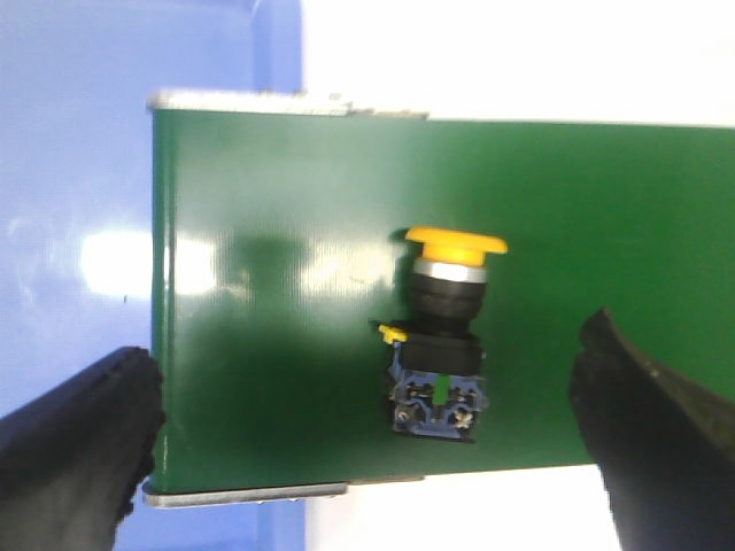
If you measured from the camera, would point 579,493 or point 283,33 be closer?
Point 283,33.
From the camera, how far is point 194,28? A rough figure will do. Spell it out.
Two hundred seventy millimetres.
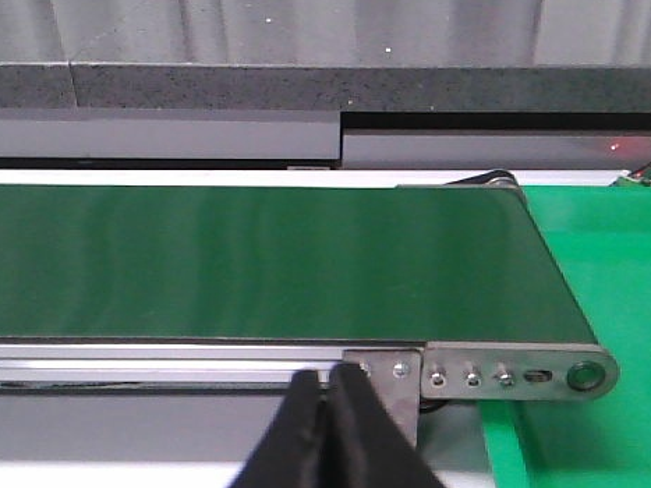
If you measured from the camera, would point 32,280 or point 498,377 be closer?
Point 498,377.
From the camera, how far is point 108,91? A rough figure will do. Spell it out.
Five hundred seventy millimetres.
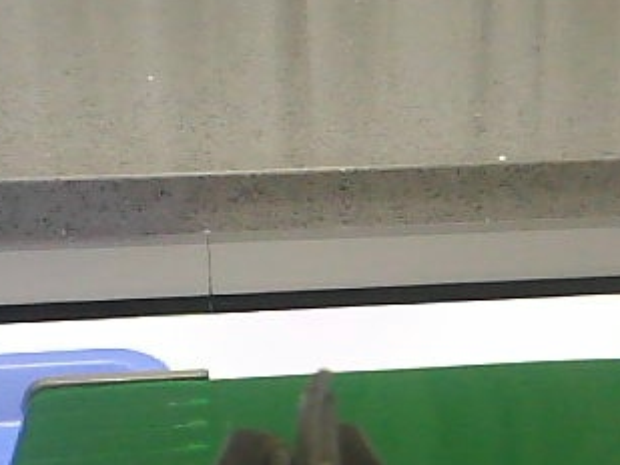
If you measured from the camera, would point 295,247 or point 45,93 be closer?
Point 295,247.
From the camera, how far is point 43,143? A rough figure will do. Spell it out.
Six hundred eighteen millimetres.
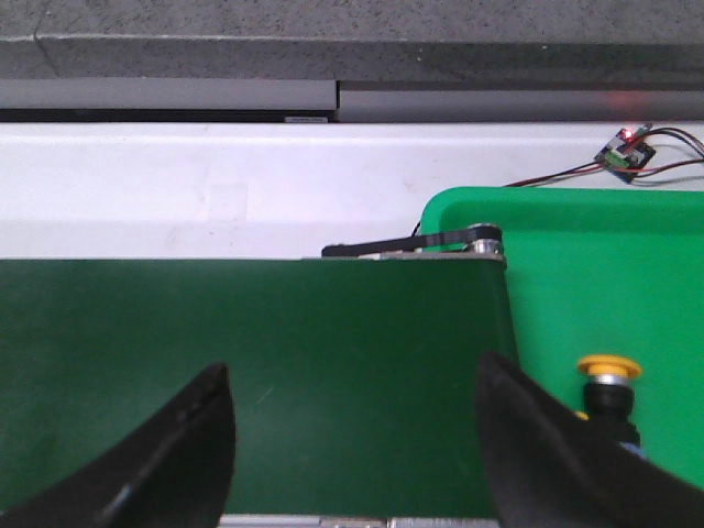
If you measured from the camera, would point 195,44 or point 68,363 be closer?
Point 68,363.
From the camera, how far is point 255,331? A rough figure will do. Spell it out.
Three hundred fifteen millimetres.
